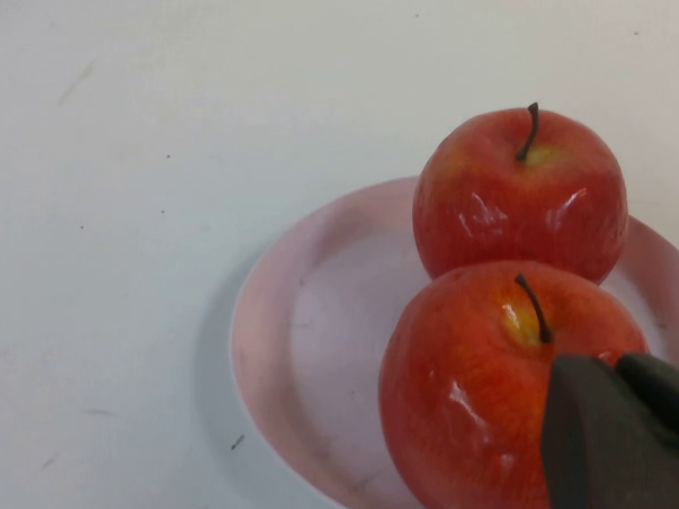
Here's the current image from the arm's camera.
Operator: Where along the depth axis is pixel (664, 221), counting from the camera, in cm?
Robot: Looks like 31.8 cm.
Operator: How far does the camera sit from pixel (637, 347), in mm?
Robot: About 184 mm.
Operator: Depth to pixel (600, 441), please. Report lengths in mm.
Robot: I'd estimate 80 mm.
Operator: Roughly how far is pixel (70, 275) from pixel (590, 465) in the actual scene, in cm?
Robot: My estimate is 29.4 cm.
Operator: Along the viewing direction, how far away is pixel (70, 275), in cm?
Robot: Approximately 32.6 cm.
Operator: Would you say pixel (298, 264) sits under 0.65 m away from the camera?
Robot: Yes.
